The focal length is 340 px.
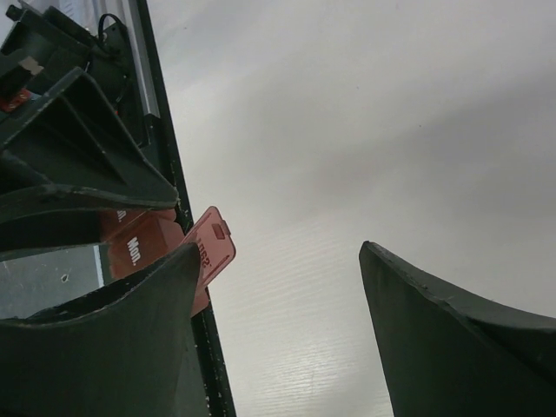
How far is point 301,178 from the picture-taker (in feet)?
1.183

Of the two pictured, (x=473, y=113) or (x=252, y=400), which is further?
(x=252, y=400)

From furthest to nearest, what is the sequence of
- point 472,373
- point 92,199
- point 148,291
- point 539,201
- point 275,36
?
point 275,36 > point 539,201 > point 92,199 > point 148,291 > point 472,373

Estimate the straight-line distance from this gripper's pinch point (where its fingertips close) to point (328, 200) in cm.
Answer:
20.5

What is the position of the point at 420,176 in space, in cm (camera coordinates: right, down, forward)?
(12.9, -3.2, 31.7)

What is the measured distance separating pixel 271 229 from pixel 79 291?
286mm

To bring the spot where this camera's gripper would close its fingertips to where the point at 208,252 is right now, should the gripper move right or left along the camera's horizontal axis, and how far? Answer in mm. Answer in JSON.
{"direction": "left", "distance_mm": 34}

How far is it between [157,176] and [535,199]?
0.973 feet

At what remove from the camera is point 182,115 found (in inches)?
16.96

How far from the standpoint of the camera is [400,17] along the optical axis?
0.343 metres

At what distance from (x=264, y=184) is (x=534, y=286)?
263 mm

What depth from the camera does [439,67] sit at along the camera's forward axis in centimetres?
32.4

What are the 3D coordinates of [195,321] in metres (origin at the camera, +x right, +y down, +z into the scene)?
(-0.100, 0.127, 0.388)

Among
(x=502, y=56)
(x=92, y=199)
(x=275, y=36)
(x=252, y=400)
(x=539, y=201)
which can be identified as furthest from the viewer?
(x=275, y=36)

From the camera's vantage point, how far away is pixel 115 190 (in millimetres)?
154

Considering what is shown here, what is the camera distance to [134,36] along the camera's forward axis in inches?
18.26

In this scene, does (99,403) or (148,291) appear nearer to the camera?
(99,403)

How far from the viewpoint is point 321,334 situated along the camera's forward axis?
13.04 inches

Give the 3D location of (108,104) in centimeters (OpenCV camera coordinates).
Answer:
(-8.4, -5.2, 16.4)

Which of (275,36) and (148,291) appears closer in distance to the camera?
(148,291)

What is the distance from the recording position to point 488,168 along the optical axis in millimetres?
297

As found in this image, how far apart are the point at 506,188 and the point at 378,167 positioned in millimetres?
111

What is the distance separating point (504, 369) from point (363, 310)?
274 mm

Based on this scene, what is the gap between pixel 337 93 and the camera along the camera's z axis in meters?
0.358

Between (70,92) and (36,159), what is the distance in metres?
0.048

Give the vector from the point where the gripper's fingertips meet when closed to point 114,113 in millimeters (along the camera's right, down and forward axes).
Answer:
(-82, -65, 17)

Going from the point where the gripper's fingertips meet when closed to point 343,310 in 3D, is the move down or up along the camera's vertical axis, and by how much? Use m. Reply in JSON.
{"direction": "down", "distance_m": 0.079}
